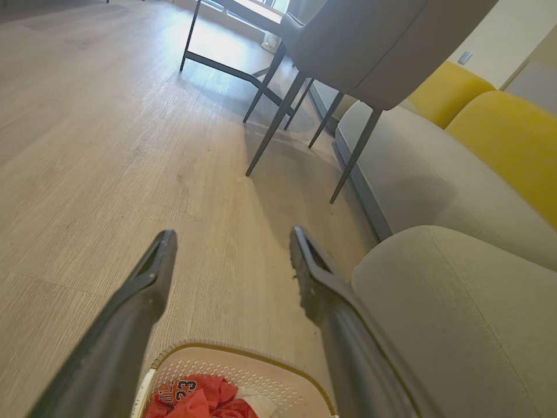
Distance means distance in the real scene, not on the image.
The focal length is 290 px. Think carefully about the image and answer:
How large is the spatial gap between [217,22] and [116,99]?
2.450 meters

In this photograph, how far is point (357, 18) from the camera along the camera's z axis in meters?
0.796

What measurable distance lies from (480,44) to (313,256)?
9.958ft

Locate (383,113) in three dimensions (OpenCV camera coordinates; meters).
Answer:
(0.493, -0.454, 1.397)

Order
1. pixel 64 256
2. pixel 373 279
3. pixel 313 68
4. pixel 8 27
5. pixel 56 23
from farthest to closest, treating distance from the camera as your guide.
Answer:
pixel 56 23, pixel 8 27, pixel 313 68, pixel 373 279, pixel 64 256

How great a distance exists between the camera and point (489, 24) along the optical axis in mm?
2267

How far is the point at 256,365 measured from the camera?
0.457 meters

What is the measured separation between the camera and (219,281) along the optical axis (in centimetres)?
70.1

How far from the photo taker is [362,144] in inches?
45.26

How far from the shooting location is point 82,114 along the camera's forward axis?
2.998 ft

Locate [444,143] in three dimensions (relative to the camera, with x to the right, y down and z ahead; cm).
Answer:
(71.6, -28.9, 131.4)

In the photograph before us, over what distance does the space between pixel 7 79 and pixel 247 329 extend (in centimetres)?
118.4

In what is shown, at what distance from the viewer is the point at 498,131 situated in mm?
1572

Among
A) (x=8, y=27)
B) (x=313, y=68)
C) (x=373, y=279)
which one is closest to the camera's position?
(x=373, y=279)

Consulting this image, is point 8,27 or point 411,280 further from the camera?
point 8,27

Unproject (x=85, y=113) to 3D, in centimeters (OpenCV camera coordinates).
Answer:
(-69.7, -34.6, 92.5)

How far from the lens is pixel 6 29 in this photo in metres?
1.095

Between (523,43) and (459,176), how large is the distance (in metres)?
1.925

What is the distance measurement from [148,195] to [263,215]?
378 mm

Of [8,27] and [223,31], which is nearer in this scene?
[8,27]

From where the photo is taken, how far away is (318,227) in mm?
1068

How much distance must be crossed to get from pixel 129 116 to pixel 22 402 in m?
0.961

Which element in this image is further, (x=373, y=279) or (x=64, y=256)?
(x=373, y=279)
